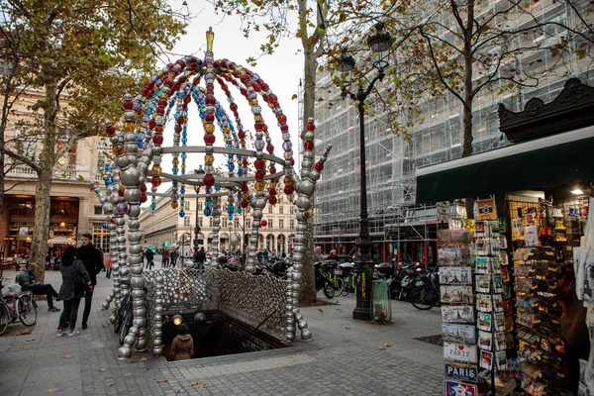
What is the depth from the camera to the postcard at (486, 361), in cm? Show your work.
Edges: (485, 351), (485, 369)
Physical size parallel to the image plane ≈ 19.5 cm
Size in the image = 369 - 351 = 18 px
Focal length ≈ 400 px
Depth = focal length * physical size / size in the image = 400 * 19.5 / 18 = 433.3 cm
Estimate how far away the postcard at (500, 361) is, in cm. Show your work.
Edges: (499, 351), (502, 371)
Physical size parallel to the image plane ≈ 21.7 cm
Size in the image = sqrt((502 - 499)^2 + (371 - 351)^2) = 20 px
Depth = focal length * physical size / size in the image = 400 * 21.7 / 20 = 434.0 cm
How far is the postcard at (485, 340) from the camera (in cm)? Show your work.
Edges: (485, 331), (485, 350)
Physical size parallel to the image plane ≈ 19.9 cm
Size in the image = 350 - 331 = 19 px
Depth = focal length * physical size / size in the image = 400 * 19.9 / 19 = 418.9 cm
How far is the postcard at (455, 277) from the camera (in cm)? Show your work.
Edges: (438, 275), (472, 275)
Physical size parallel to the image plane ≈ 36.1 cm
Size in the image = 472 - 438 = 34 px
Depth = focal length * physical size / size in the image = 400 * 36.1 / 34 = 424.7 cm
